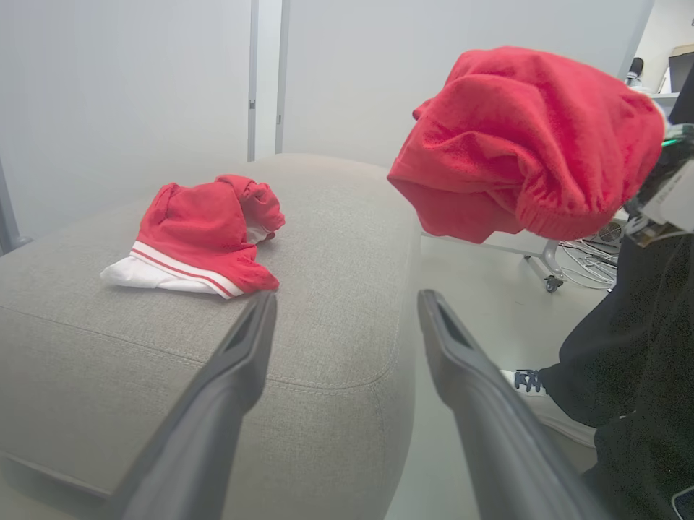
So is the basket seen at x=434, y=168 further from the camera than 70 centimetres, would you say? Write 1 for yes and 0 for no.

I can't find the basket in this picture.

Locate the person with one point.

x=686, y=375

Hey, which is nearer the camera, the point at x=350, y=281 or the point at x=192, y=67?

The point at x=350, y=281

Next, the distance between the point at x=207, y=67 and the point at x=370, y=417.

Around 119.3 centimetres

